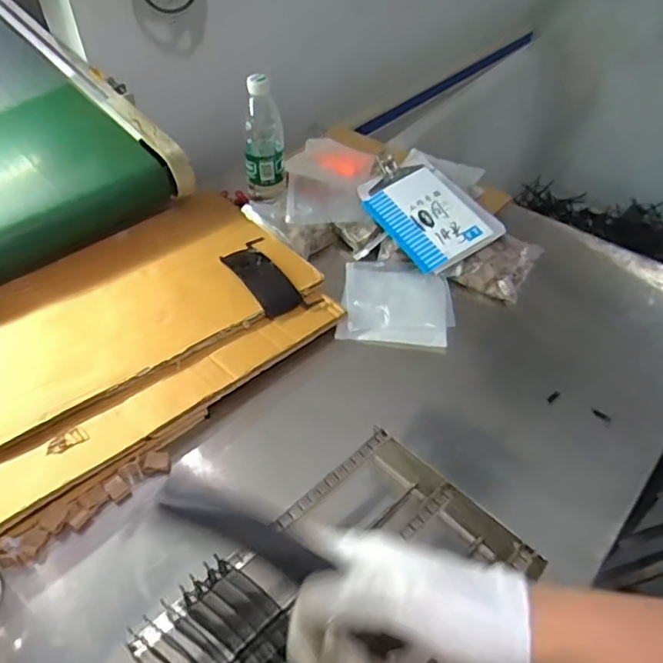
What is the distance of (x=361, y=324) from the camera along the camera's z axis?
2.624ft

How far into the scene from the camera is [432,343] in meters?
0.758

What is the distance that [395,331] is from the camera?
0.785 metres

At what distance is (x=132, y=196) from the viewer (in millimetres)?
886

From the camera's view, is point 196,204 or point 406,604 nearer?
point 406,604

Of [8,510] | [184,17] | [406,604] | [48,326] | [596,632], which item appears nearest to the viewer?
[406,604]

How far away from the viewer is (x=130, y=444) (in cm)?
63.2

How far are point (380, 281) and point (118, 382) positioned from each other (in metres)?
0.397

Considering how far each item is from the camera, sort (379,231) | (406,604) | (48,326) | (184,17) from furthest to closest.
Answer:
(184,17) > (379,231) > (48,326) > (406,604)

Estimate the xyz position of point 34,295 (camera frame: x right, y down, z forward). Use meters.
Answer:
(-0.412, -0.050, 0.791)

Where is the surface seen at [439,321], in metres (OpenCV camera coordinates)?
(0.149, -0.013, 0.789)

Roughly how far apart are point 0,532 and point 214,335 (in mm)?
319

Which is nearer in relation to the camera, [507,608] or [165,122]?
[507,608]

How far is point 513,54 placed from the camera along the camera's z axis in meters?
2.296

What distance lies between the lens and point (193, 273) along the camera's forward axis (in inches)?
32.91

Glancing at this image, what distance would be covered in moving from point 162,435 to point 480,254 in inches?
20.80

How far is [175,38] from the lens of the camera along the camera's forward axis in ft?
3.715

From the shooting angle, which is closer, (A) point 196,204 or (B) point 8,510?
(B) point 8,510

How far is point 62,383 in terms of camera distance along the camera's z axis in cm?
67.7

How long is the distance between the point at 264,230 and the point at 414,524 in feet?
1.764

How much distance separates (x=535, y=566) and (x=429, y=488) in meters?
0.132

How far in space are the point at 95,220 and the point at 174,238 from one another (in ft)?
0.388

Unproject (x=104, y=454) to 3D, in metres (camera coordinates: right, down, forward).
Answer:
(-0.246, 0.134, 0.620)
